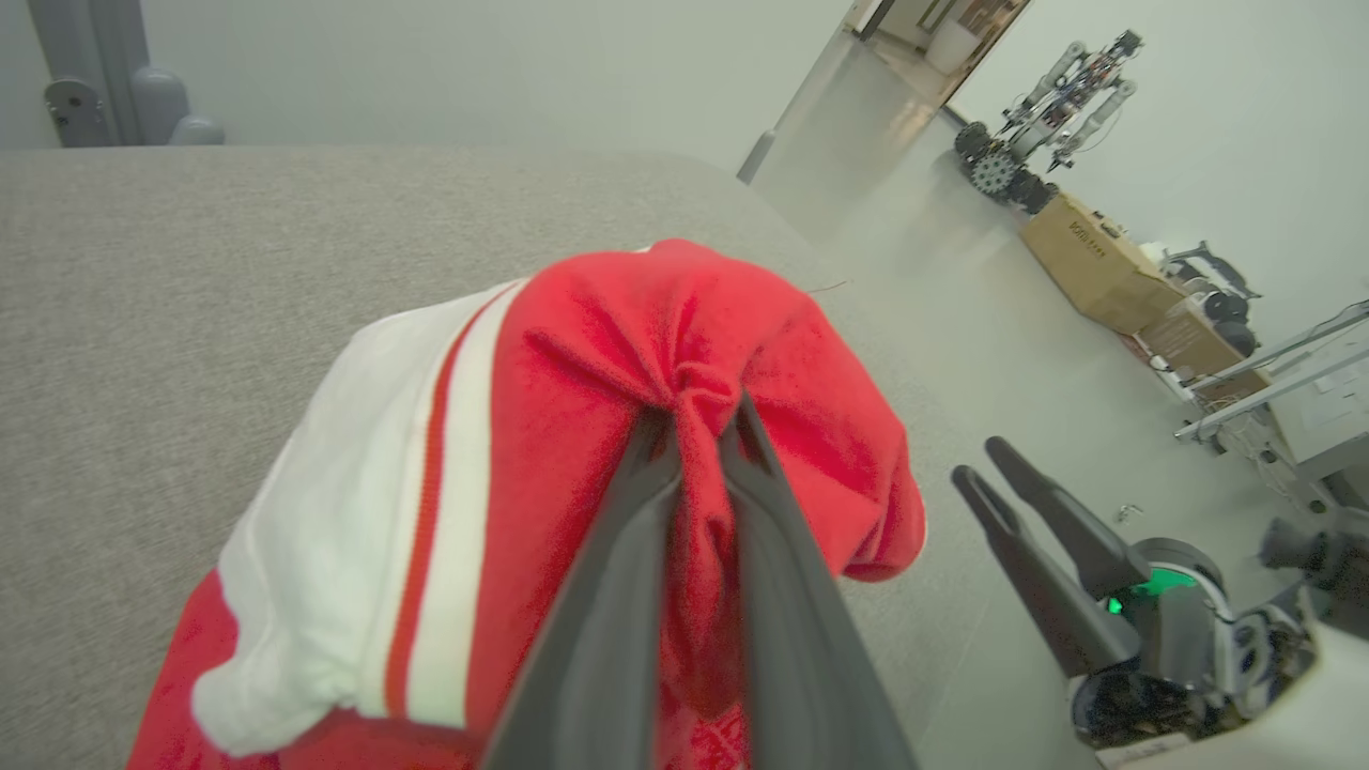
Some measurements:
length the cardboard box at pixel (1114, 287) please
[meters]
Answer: Estimated 0.651 m.
